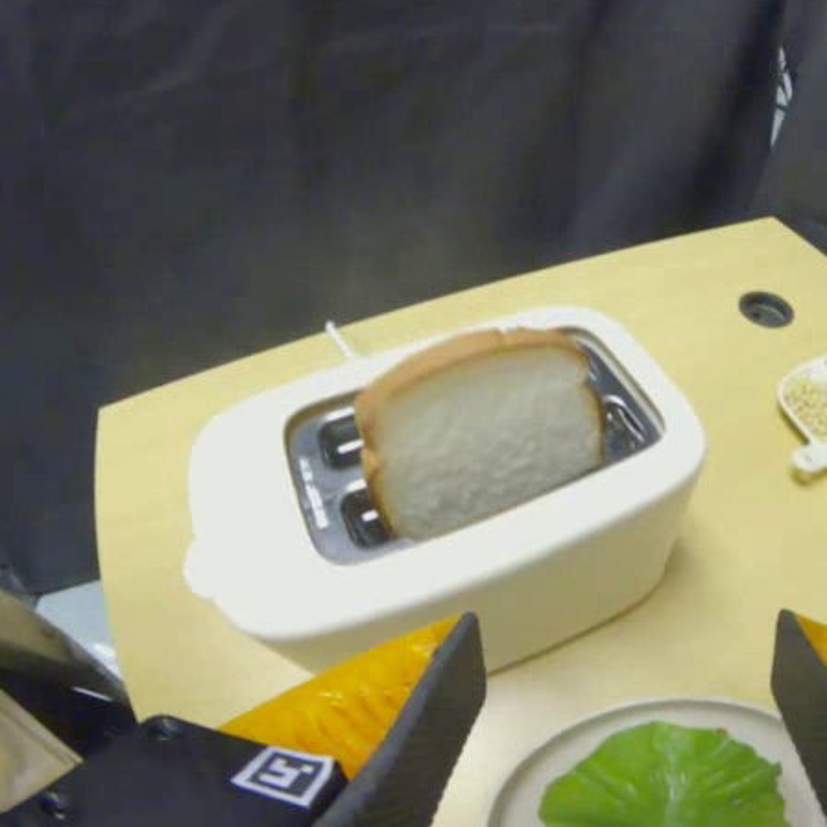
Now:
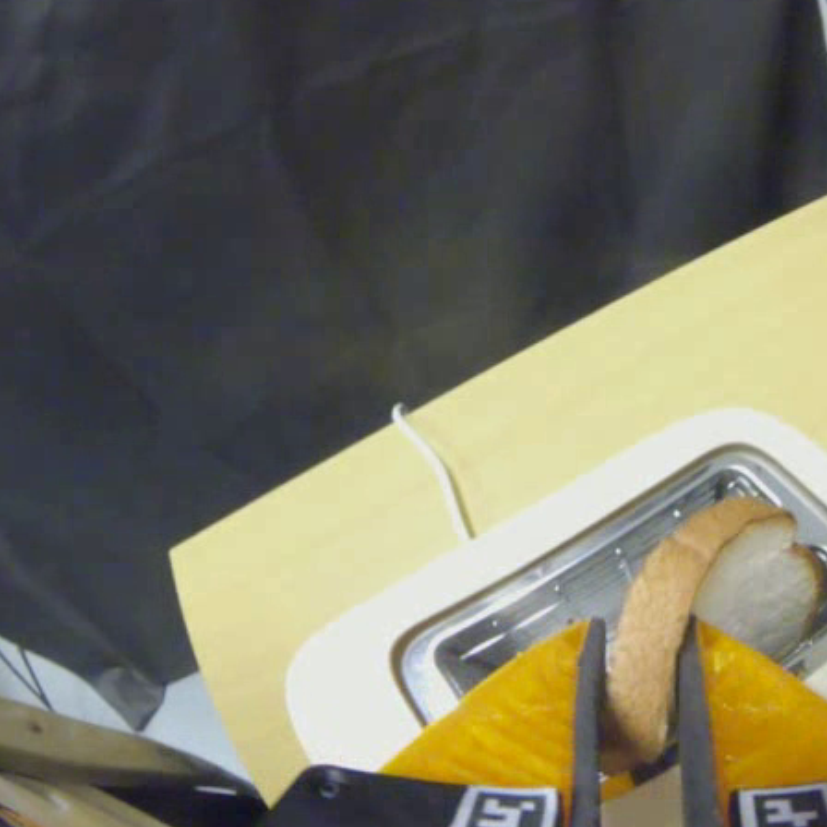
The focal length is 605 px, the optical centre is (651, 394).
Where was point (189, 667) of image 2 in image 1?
[82, 571]
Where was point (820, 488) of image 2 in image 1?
[632, 367]
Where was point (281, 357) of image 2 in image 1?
[237, 278]
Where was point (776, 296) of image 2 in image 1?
[667, 292]
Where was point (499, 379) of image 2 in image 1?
[419, 319]
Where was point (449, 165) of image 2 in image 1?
[426, 140]
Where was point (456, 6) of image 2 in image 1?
[471, 8]
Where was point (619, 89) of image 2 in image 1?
[585, 103]
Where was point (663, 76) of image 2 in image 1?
[625, 99]
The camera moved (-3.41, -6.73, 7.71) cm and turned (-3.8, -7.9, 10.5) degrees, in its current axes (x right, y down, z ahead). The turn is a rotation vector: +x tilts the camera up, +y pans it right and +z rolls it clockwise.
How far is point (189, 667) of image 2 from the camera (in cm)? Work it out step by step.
In image 1: (82, 571)
Lens distortion: too large to triangulate
Estimated depth ≈ 79.2 cm
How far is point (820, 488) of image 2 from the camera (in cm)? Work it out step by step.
In image 1: (632, 367)
Lens distortion: too large to triangulate
Estimated depth ≈ 19.3 cm
